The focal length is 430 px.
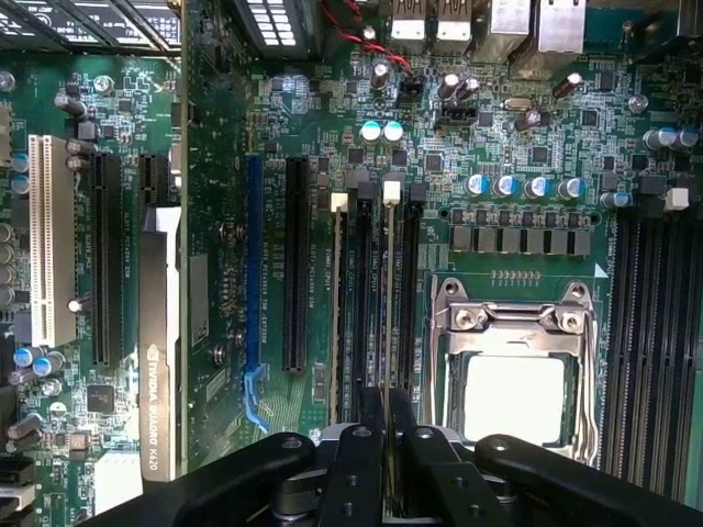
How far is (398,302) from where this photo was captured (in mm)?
187

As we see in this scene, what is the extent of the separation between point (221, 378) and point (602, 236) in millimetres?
168

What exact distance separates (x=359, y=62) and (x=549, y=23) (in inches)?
2.90

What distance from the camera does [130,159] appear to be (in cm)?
18.5

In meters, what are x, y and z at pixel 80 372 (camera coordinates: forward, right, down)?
(0.191, -0.120, 0.046)

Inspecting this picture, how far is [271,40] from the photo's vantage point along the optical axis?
16.4cm

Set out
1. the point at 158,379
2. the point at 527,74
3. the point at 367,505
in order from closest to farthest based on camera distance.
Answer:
1. the point at 367,505
2. the point at 158,379
3. the point at 527,74

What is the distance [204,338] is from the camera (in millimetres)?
133

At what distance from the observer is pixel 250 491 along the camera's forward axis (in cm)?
9.0

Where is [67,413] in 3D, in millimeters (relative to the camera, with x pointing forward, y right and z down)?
(192, -127, 65)

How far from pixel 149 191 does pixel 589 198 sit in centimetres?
18.8

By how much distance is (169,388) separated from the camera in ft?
0.397

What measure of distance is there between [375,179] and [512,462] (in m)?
0.124

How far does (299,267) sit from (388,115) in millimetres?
75

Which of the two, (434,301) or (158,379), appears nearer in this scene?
(158,379)

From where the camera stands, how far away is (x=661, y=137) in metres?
0.178

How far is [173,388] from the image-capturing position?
4.76 inches

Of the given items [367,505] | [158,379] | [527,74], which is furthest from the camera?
[527,74]

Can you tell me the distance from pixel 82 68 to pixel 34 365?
128 millimetres

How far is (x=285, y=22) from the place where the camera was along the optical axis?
0.151m

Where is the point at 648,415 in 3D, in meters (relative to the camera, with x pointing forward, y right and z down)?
(0.193, 0.134, 0.066)

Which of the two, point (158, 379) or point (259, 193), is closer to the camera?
point (158, 379)

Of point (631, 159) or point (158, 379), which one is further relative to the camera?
point (631, 159)
